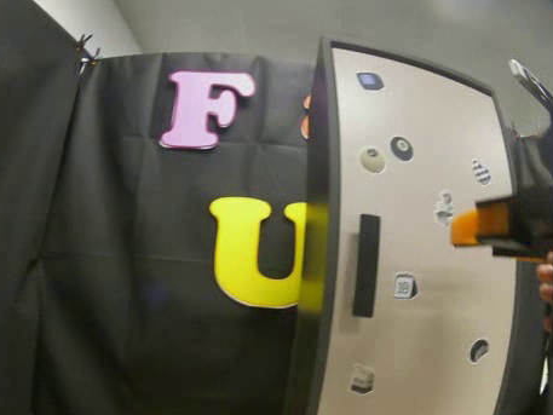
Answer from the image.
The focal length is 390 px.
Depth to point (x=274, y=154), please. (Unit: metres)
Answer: Approximately 1.066 m
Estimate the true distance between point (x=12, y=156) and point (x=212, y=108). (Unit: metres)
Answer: Approximately 0.638 m
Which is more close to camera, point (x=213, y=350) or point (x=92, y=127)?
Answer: Point (x=213, y=350)
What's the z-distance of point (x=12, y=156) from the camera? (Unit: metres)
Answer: Approximately 1.000 m
